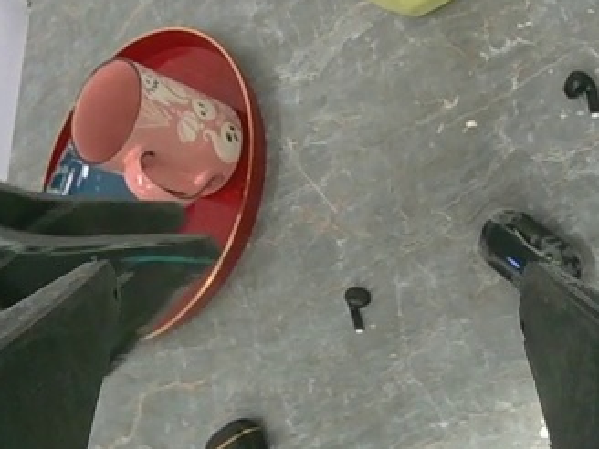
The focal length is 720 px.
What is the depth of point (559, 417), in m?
0.124
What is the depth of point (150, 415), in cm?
61.3
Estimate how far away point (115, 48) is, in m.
0.779
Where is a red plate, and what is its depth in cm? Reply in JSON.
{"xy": [179, 52], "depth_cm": 69.7}
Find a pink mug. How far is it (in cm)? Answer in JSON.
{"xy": [148, 128], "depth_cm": 52.8}
